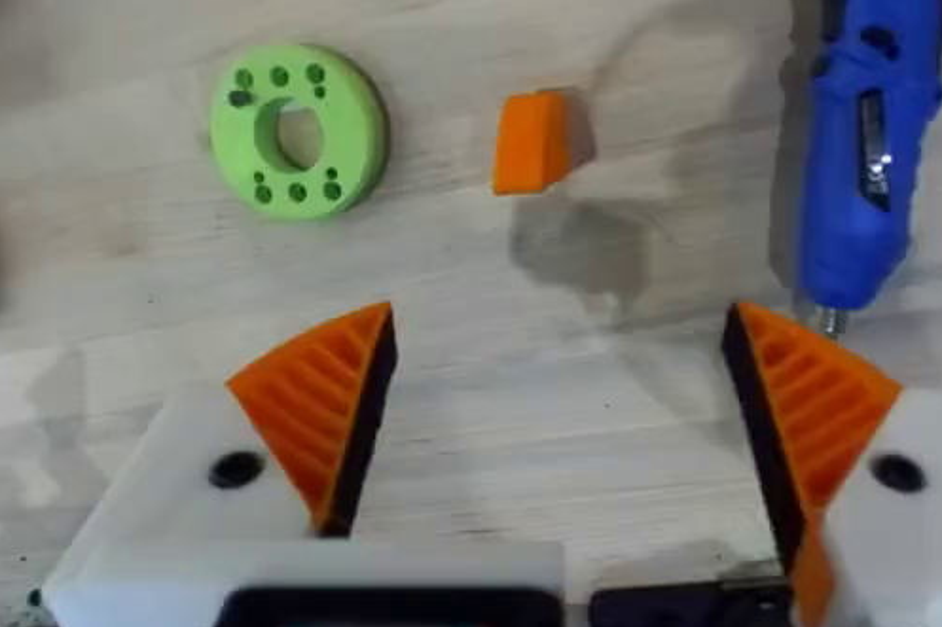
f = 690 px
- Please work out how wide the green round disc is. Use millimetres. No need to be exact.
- 91 millimeters
